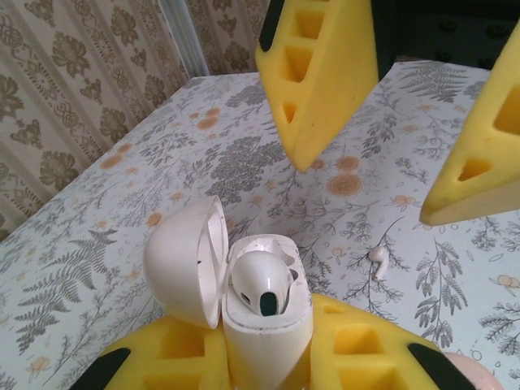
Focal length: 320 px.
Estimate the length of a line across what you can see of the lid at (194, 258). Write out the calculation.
Real size ≈ 2.0 cm
Endpoints: (144, 252), (225, 263)
Apparent size = √((225 - 144)² + (263 - 252)²) = 82 px
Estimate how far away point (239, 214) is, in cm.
37.6
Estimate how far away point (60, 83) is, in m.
0.521
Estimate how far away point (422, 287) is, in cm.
25.9
